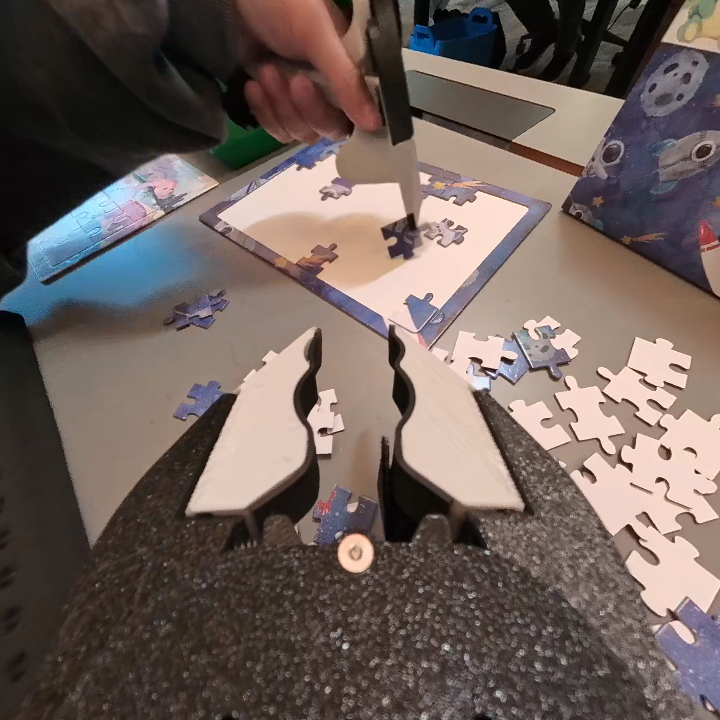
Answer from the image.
### Estimate depth: point x=405, y=284.
Options: 18.2 centimetres | 25.8 centimetres
25.8 centimetres

### Is point x=215, y=247 located more distant from the camera compared to point x=13, y=368?
Options: Yes | No
Yes

### What's the camera depth reading for point x=588, y=362?
Options: 11.2 centimetres | 20.6 centimetres | 6.1 centimetres | 37.7 centimetres
20.6 centimetres

### Give me the range from the camera to point x=349, y=688.
Options: 7.3 centimetres | 3.8 centimetres | 2.0 centimetres | 14.0 centimetres
3.8 centimetres

